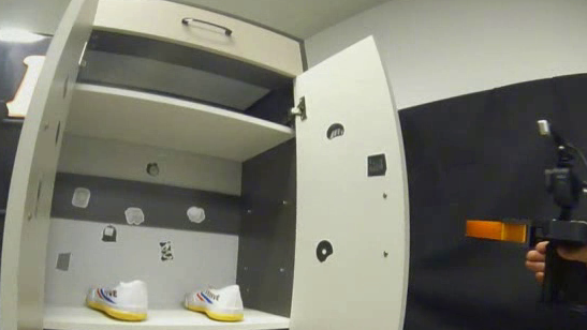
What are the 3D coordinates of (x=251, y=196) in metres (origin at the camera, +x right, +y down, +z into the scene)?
(-0.103, 0.089, 0.842)

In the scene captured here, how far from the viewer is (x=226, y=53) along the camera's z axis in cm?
71.4

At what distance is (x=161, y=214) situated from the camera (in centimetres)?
74.2

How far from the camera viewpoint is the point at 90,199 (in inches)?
25.43

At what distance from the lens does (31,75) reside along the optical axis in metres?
0.90

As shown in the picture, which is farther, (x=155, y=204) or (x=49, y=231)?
(x=155, y=204)

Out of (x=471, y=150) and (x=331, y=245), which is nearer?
(x=331, y=245)

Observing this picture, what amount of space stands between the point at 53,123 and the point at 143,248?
47.5 centimetres

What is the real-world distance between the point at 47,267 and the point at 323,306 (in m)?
0.56

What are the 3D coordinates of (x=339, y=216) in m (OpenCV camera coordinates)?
(0.078, 0.094, 0.562)

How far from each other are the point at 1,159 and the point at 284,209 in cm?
86.9

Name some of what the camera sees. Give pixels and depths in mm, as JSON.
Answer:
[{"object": "shoe cabinet", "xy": [192, 27], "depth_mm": 687}]

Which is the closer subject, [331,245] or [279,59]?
[331,245]

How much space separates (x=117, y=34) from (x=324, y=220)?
22.49 inches

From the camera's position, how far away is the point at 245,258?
78.9 cm

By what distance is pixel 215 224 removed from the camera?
825 millimetres

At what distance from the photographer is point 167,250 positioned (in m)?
0.73

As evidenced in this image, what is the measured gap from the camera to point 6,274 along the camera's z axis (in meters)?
0.17
